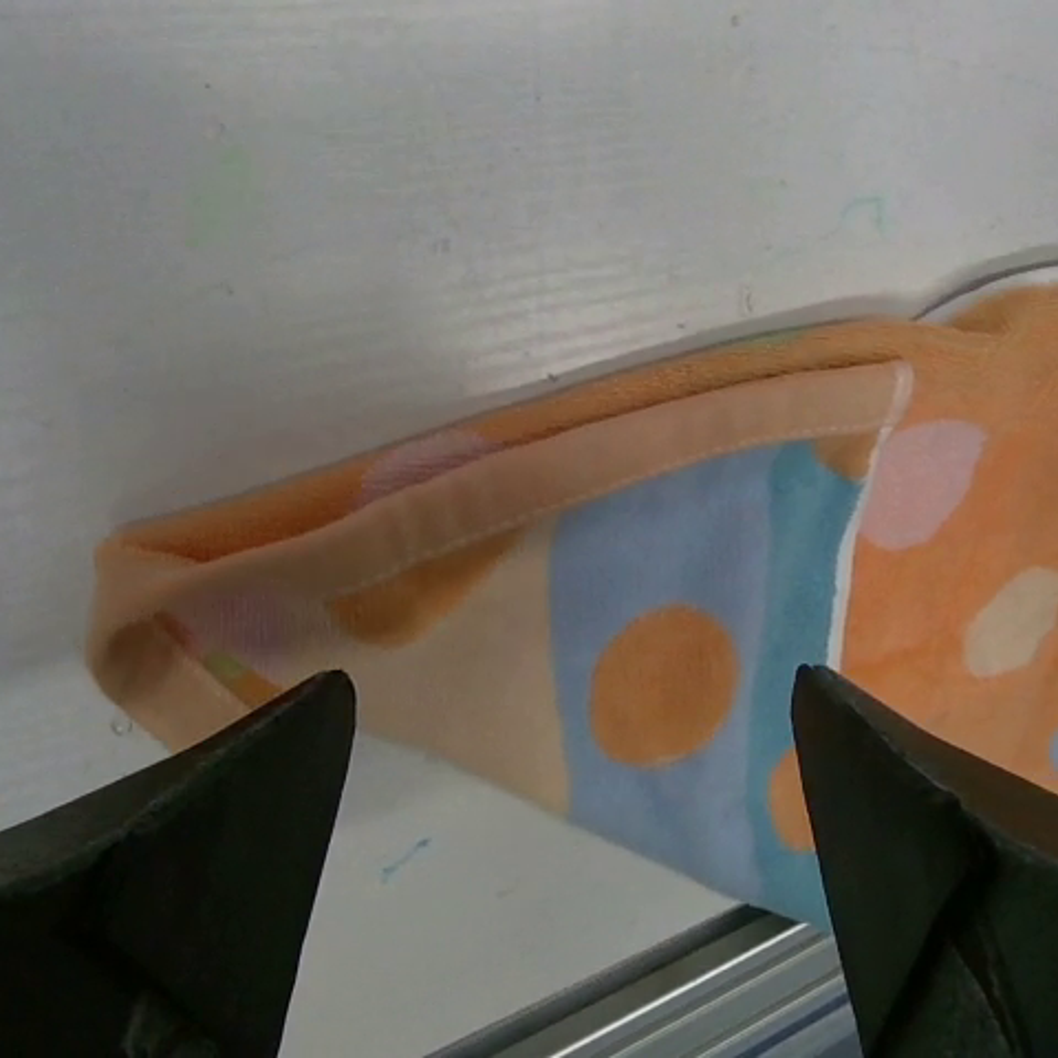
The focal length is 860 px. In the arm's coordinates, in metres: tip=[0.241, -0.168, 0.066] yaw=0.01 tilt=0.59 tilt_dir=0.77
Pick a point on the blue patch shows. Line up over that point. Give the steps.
Blue patch shows: at (675, 552)
Spot straight below the gripper: (484, 558)
Offset right in the image ≈ 0.051 m
Offset up in the image ≈ -0.012 m
Image right, in the arm's axes = (cos(yaw), sin(yaw)) = (cos(0.01), sin(0.01)) = (1.000, 0.010)
Image up, in the arm's axes = (-sin(yaw), cos(yaw)) = (-0.010, 1.000)
Move = offset right × image right + offset up × image up = 0.051 × (1.000, 0.010) + (-0.012) × (-0.010, 1.000) = (0.051, -0.011) m
New position = tip + move = (0.241, -0.168) + (0.051, -0.011) = (0.292, -0.179) m
Distance to move = √(0.051² + (-0.011)²) = 0.052 m
Lined up to begin with (within 0.02 m)? 0.052 ≥ 0.02, so no
